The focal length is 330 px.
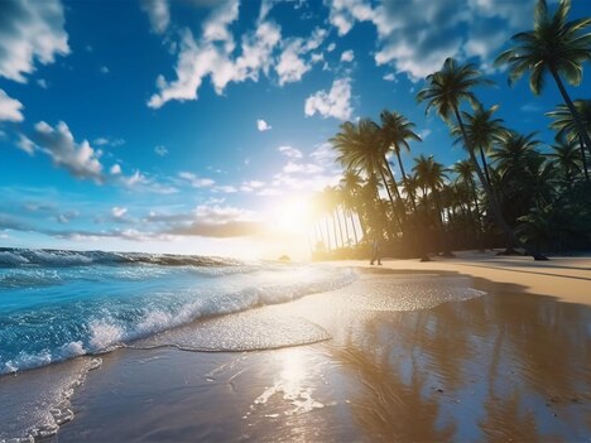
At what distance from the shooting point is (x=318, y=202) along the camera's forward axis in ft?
252

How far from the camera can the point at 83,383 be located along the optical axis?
10.4 ft

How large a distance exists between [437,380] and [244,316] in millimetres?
4082

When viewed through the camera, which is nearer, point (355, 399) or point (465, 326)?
point (355, 399)

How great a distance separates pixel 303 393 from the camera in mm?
2901

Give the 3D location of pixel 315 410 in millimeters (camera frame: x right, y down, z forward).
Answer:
(144, 1438, 2551)

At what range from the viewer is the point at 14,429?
2325 millimetres

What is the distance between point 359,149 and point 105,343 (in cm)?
3548

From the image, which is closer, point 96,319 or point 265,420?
point 265,420

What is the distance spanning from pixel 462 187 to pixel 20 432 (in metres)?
53.0

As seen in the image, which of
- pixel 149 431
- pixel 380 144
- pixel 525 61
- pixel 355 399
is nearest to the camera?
pixel 149 431

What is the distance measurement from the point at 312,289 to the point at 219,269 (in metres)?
12.9

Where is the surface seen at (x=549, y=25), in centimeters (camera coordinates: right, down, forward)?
(1649, -1272, 2243)

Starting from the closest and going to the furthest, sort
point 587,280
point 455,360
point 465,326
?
point 455,360
point 465,326
point 587,280

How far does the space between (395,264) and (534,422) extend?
82.2 feet

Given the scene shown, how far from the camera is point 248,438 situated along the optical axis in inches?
85.6

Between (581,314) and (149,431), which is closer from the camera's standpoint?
(149,431)

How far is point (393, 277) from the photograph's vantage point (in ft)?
46.9

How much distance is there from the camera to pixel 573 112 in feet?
69.7

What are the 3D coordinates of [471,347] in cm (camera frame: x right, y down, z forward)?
(205, 147, 399)

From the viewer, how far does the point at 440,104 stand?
28989mm

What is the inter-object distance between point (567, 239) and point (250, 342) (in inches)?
1289

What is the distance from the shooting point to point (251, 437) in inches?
86.3
